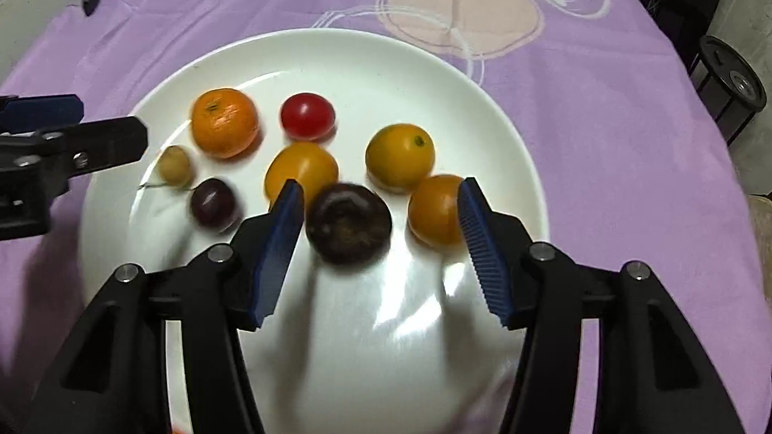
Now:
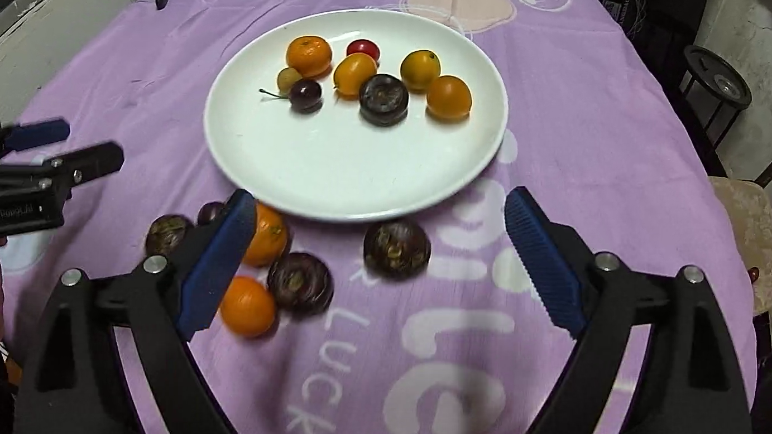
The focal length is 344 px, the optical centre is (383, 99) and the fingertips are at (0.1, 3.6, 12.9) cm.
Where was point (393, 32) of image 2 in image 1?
[359, 68]
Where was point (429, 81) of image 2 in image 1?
[415, 185]
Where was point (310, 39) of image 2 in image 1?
[222, 99]
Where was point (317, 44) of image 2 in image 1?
[232, 109]
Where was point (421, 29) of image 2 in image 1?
[403, 64]
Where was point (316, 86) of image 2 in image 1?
[228, 195]
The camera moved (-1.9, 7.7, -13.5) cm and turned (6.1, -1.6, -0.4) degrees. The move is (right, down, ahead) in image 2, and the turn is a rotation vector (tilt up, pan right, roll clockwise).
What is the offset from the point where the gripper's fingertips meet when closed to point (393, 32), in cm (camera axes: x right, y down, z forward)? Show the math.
Same point in image 1: (359, 68)
Lens distortion: small
With the camera's turn undone = (359, 68) rotated by (-6.1, 1.6, 0.4) degrees = (369, 105)
Parallax in y = 105 - 32 = 73 px
Pixels from centre = 105 - 99 = 6 px
Depth = (focal length * move down - pixels from centre * move ahead) / parallax = (344 * 7.7 - 6 * (-13.5)) / 73 = (2648.8 - (-81)) / 73 = 2729.8 / 73 = 37.4 cm
Right of the camera = (x - centre x) * depth / focal length = (393 - 383) * 37.4 / 344 = 1.1 cm
Down from the camera = (y - centre y) * depth / focal length = (32 - 99) * 37.4 / 344 = -7.3 cm
Offset = (right, down, depth) - fingertips = (1.1, -7.3, 37.4) - (0.1, 3.6, 12.9) = (1.0, -10.9, 24.5) cm
Between the fingers? no
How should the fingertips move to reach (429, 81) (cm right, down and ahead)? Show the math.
Same point in image 1: (415, 185)
Lens distortion: small
With the camera's turn undone = (415, 185) rotated by (-6.1, 1.6, 0.4) degrees = (425, 226)
Parallax in y = 226 - 81 = 145 px
Pixels from centre = 226 - 99 = 127 px
Depth = (focal length * move down - pixels from centre * move ahead) / parallax = (344 * 7.7 - 127 * (-13.5)) / 145 = (2648.8 - (-1714.5)) / 145 = 4363.3 / 145 = 30.1 cm
Right of the camera = (x - centre x) * depth / focal length = (429 - 383) * 30.1 / 344 = 4.0 cm
Down from the camera = (y - centre y) * depth / focal length = (81 - 99) * 30.1 / 344 = -1.6 cm
Offset = (right, down, depth) - fingertips = (4.0, -1.6, 30.1) - (0.1, 3.6, 12.9) = (3.9, -5.2, 17.2) cm
Between the fingers? no
